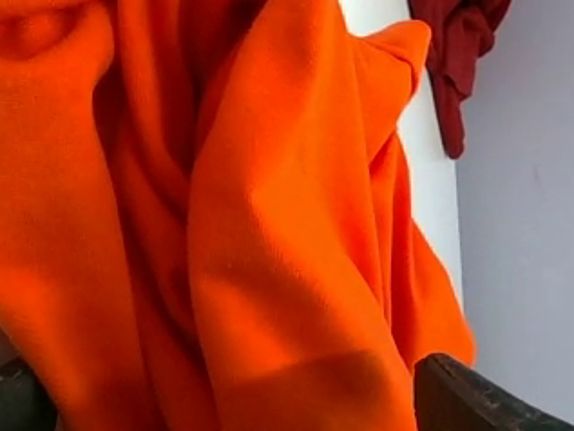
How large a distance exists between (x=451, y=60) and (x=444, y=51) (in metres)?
0.013

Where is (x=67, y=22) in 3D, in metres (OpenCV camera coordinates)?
(-0.043, -0.037, 0.141)

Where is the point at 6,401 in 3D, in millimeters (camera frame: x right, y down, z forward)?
(-51, 34, 124)

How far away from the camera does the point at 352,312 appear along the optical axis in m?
0.146

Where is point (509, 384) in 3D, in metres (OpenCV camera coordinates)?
(0.231, 0.176, 0.730)

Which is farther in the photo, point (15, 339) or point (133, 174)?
point (133, 174)

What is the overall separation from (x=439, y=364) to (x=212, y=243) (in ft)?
0.161

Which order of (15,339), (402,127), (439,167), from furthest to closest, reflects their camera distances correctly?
(439,167), (402,127), (15,339)

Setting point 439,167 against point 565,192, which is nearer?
point 439,167

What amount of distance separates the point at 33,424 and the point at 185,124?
7.1cm

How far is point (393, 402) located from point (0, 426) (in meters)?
0.079

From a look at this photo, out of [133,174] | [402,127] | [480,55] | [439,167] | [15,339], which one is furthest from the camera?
[480,55]

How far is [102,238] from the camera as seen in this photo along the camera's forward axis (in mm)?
140

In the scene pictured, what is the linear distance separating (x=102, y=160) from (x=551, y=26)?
0.667 meters

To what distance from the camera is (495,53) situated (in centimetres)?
73.6

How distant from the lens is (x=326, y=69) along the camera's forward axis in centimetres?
14.7

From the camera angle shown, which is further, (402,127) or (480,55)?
(480,55)

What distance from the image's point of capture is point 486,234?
2.420 ft

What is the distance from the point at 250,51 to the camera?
0.464 ft

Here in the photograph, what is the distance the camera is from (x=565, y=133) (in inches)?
27.95

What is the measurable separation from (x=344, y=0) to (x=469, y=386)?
30.1 centimetres

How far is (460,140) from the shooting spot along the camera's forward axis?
64.6 centimetres

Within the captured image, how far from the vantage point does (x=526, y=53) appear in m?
0.725
